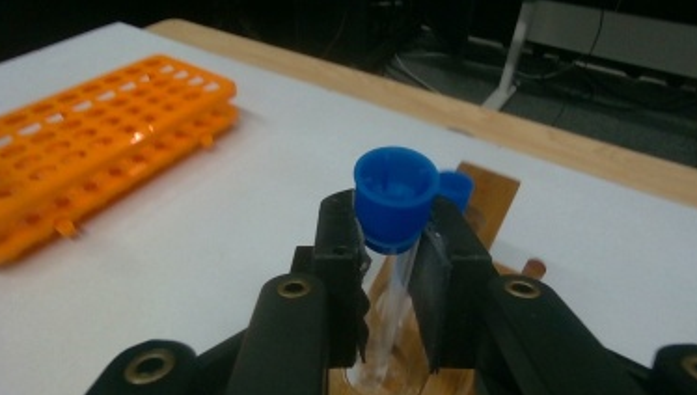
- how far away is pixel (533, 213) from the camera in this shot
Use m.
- That's 0.325 m.
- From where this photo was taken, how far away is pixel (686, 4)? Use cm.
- Its depth is about 147.1 cm.
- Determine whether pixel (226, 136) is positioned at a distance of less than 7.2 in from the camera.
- nope
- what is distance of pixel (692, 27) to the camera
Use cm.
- That's 126.6 cm.
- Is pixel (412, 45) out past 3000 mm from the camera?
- nope
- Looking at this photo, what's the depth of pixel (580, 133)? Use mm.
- Pixel (580, 133) sits about 1521 mm away.
